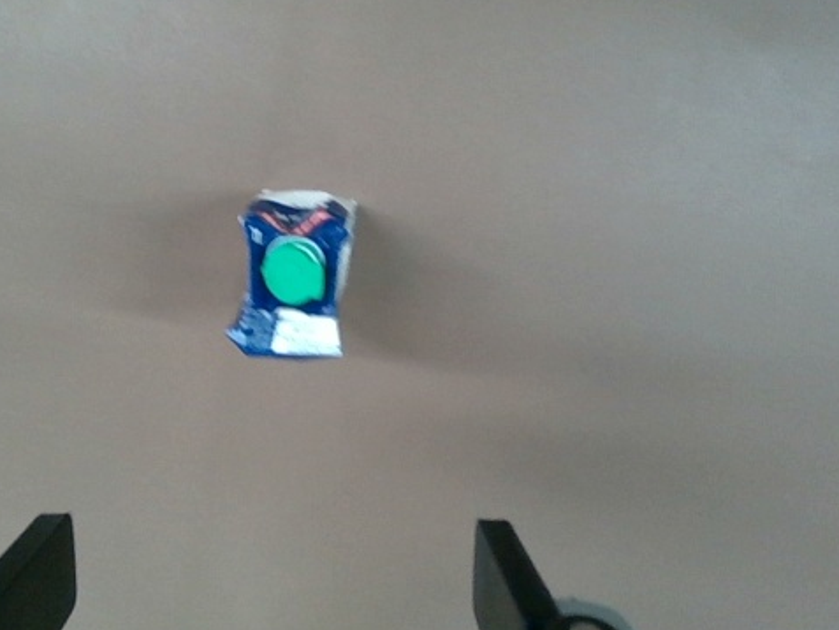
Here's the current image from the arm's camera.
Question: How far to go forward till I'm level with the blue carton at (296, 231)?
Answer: 21.6cm.

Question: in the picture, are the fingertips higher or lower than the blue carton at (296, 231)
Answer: Lower.

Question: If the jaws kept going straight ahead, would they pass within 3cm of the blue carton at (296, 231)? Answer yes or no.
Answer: No.

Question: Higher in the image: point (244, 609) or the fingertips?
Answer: The fingertips.

